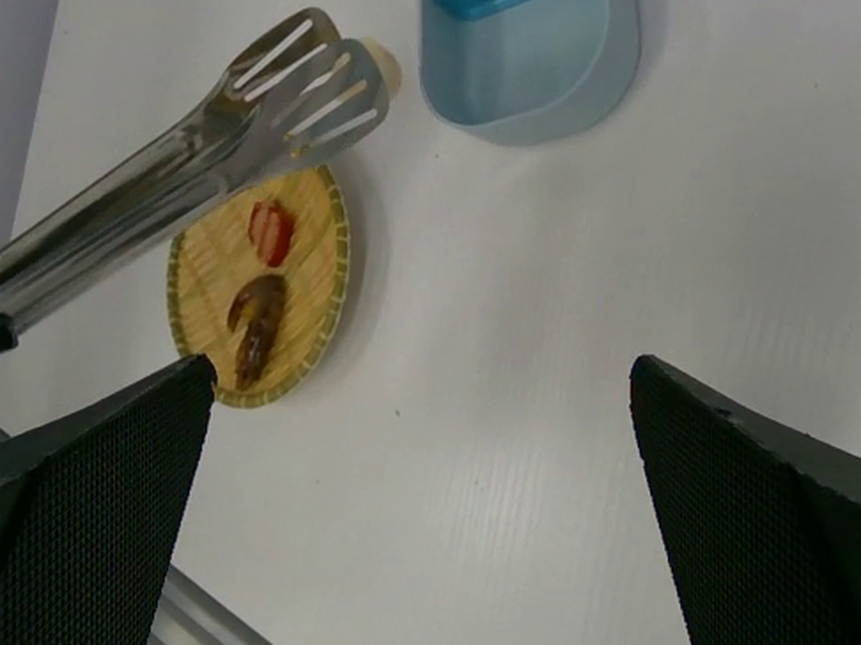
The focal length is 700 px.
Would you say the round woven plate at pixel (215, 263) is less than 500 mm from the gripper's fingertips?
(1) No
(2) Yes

2

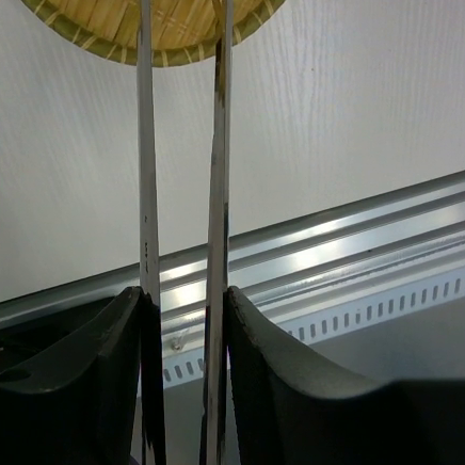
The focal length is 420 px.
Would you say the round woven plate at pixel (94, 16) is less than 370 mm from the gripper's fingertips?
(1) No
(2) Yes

2

